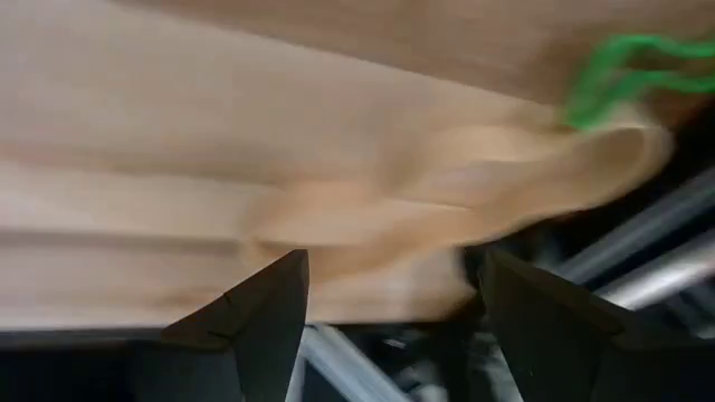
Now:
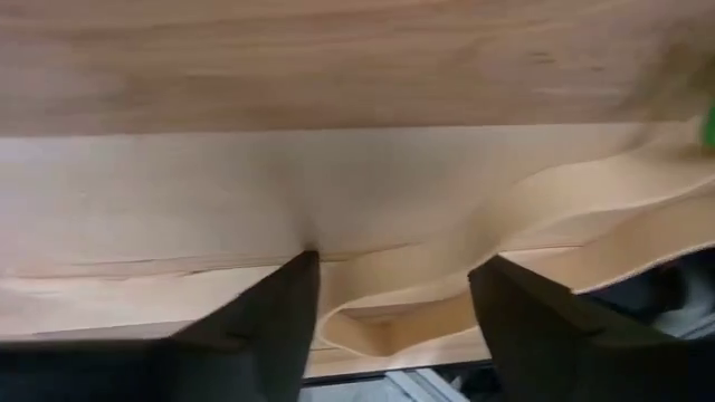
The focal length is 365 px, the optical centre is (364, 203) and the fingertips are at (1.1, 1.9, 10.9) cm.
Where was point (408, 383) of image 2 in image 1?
[317, 343]
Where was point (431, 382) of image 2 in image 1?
[338, 345]
